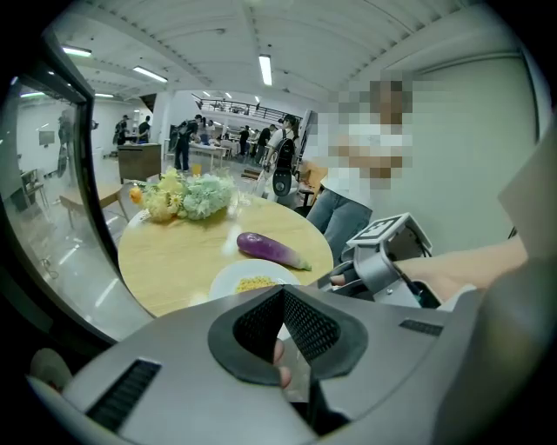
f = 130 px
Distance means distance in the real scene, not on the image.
Measure the straight-line distance from point [359, 181] to point [367, 244].
60.6 cm.

Give me the depth of point [267, 249].
26.0 cm.

How much depth separates point [359, 181] from point [294, 135]?
119.5 cm.

